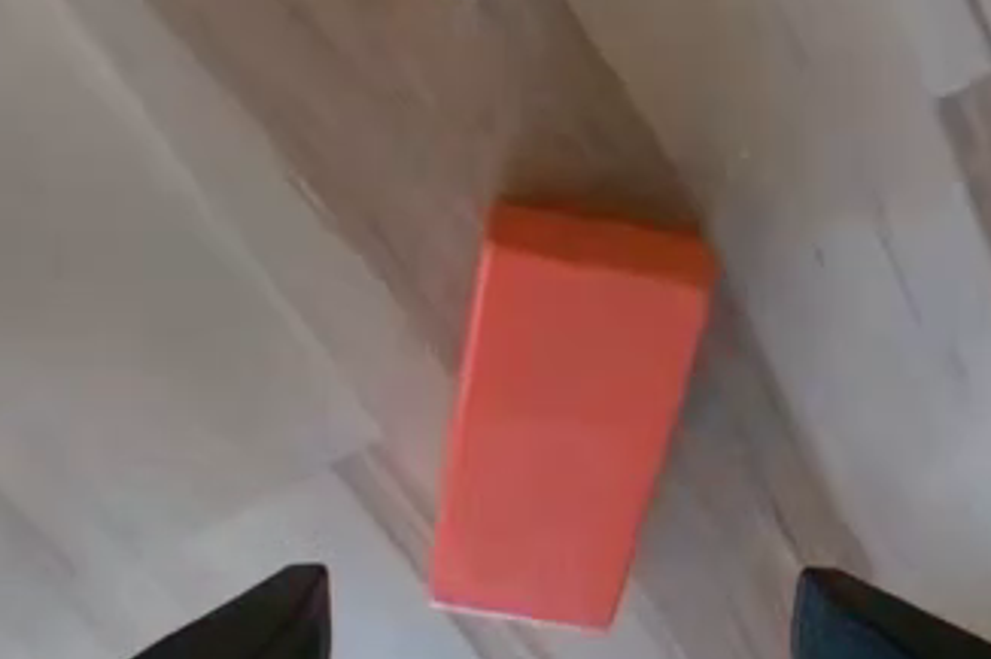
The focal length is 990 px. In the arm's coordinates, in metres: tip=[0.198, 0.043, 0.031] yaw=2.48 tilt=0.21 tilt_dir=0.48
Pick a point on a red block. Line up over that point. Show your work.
Red block: pixel (573, 417)
Spot straight below the gripper: (584, 458)
Gap right in the image ≈ -0.002 m
Gap up in the image ≈ 0.006 m
Image right, in the arm's axes = (cos(yaw), sin(yaw)) = (cos(2.48), sin(2.48)) = (-0.789, 0.614)
Image up, in the arm's axes = (-sin(yaw), cos(yaw)) = (-0.614, -0.789)
Move = gap right × image right + gap up × image up = -0.002 × (-0.789, 0.614) + 0.006 × (-0.614, -0.789) = (-0.002, -0.006) m
Goal = tip + move = (0.198, 0.043) + (-0.002, -0.006) = (0.196, 0.037) m
Length of the move = √((-0.002)² + (-0.006)²) = 0.006 m
Already lined up (within 0.02 m)? 0.006 < 0.02, so yes
